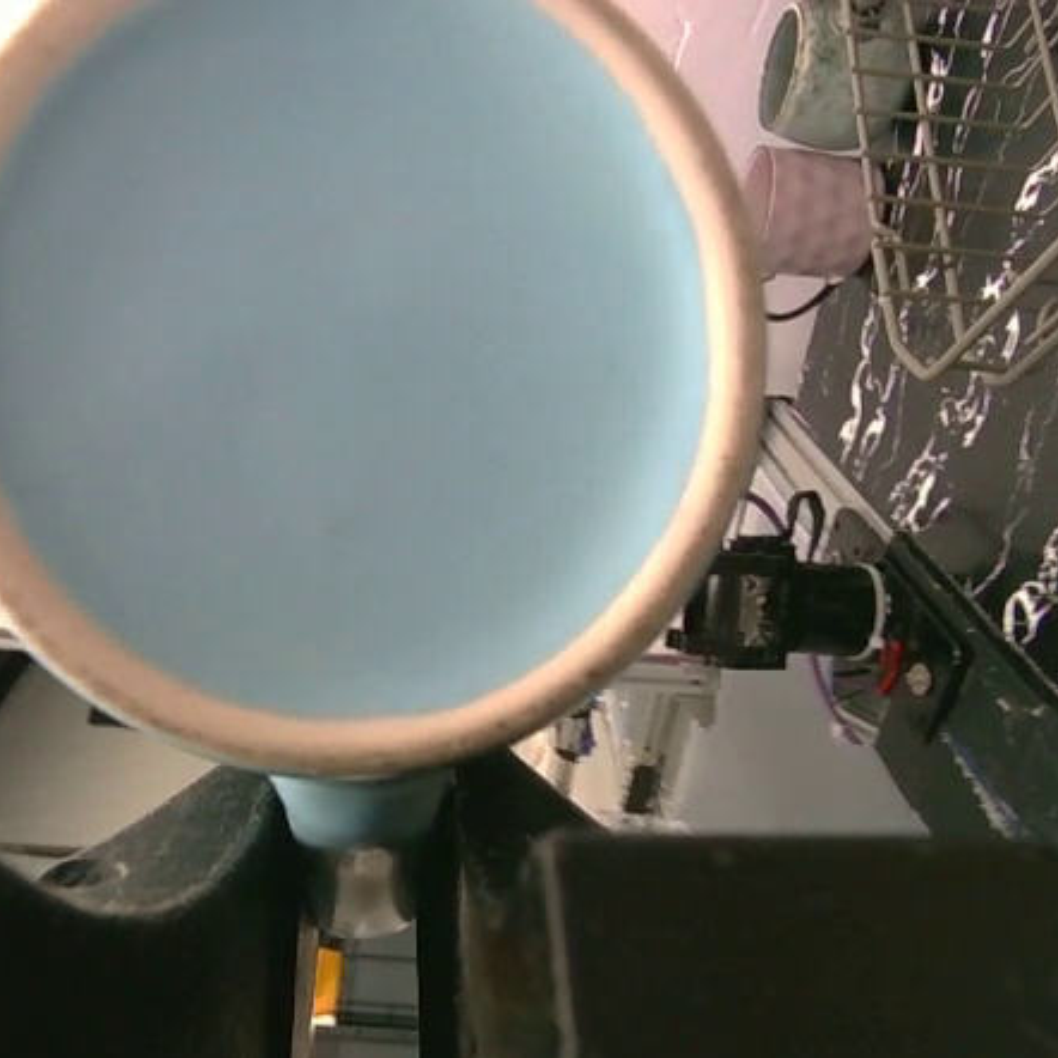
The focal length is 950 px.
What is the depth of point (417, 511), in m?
0.069
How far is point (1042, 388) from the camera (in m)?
0.478
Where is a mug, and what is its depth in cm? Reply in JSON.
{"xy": [805, 73], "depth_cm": 61.5}
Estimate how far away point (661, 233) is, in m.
0.070
